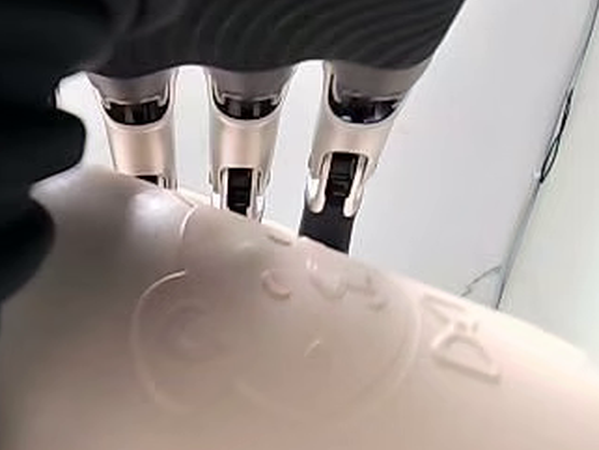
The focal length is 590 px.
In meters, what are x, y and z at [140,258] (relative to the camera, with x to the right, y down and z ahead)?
(-0.025, 0.005, 0.093)

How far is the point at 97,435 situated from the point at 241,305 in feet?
0.10

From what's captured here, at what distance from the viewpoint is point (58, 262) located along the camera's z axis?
88mm

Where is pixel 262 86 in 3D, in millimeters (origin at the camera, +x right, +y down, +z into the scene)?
(-8, -28, 128)

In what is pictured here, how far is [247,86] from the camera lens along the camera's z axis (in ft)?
0.42

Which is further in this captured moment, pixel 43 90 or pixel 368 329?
pixel 368 329

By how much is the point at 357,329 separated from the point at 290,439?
21mm

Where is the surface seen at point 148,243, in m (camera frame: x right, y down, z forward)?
(-0.025, 0.003, 0.095)

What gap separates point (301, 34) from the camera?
92 mm

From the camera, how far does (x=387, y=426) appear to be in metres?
0.09

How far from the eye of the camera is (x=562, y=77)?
0.79 meters

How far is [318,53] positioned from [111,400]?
62 millimetres

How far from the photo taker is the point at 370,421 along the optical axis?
93 mm

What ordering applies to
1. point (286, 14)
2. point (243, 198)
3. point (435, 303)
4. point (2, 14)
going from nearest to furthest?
point (2, 14) < point (286, 14) < point (435, 303) < point (243, 198)

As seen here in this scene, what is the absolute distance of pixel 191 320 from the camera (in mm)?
91

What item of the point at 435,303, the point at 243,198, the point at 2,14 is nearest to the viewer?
the point at 2,14

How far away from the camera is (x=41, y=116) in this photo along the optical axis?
0.06m

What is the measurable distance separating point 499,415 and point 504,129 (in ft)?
2.54

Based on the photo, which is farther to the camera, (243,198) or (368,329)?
(243,198)

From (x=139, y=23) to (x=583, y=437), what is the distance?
0.294 feet

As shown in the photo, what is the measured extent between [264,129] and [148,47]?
0.06 metres

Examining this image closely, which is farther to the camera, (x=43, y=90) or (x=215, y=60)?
(x=215, y=60)

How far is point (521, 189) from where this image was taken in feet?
2.77
